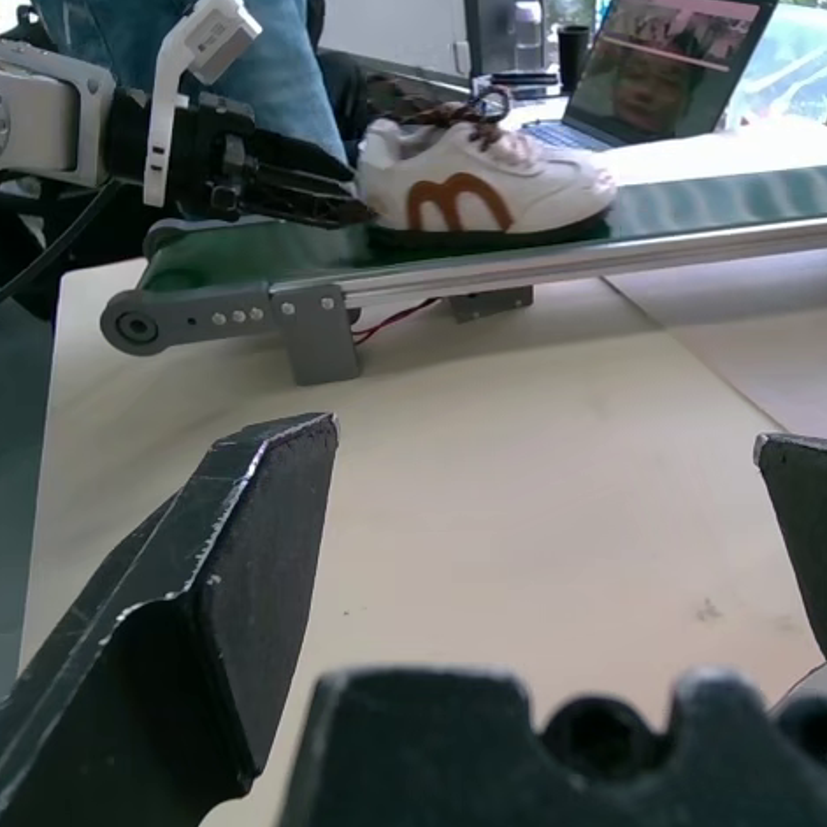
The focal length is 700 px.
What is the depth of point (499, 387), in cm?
39.0
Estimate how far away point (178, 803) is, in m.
0.06
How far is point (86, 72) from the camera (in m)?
0.34
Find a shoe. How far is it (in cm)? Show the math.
Position in the image: (446, 179)
Edge pixels: (356, 175), (596, 163)
Apparent size = √((596 − 356)² + (175 − 163)²) = 240 px
True size ≈ 14.0 cm
Depth = focal length × true size / apparent size = 700 × 14.0 / 240 = 40.8 cm
